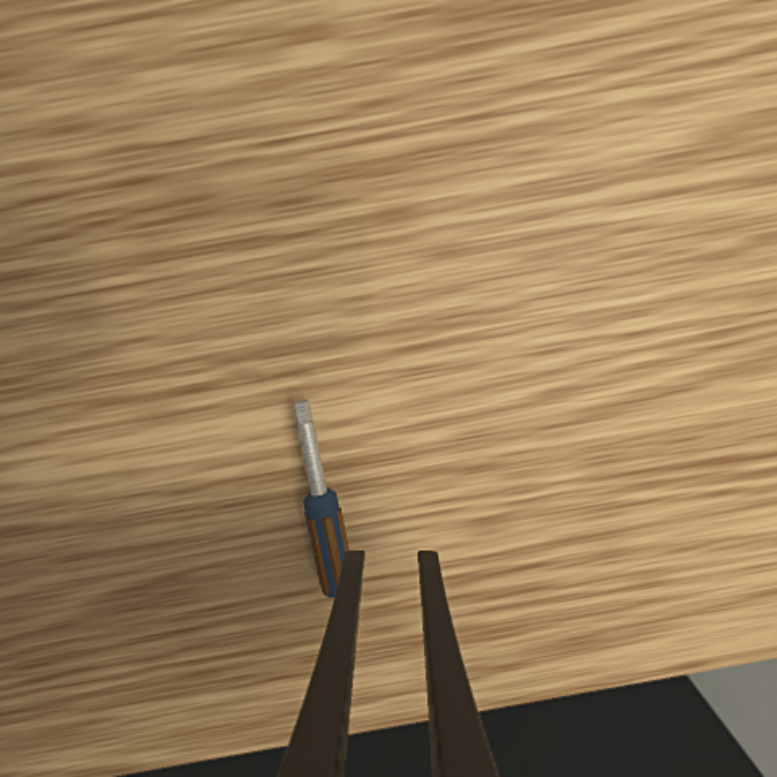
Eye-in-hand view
How would you describe where point <107, 423> is, relative to the fingers, on all three gripper axes?
1: 0.14 metres to the left, 0.01 metres up, 0.09 metres forward 2: 0.14 metres to the right, 0.01 metres up, 0.09 metres forward
1
Depth estimate for the screwdriver, please.
1: 0.22 metres 2: 0.44 metres
1
Left or right of the claw is the screwdriver?
1: left 2: right
1
Robot self-check: advance 0.2 metres in gripper direction; still short of point <534, 504>?
1: Yes 2: No
2
How far to the side of the end effector does point <534, 504> lie?
1: 0.07 metres to the left 2: 0.07 metres to the right
2
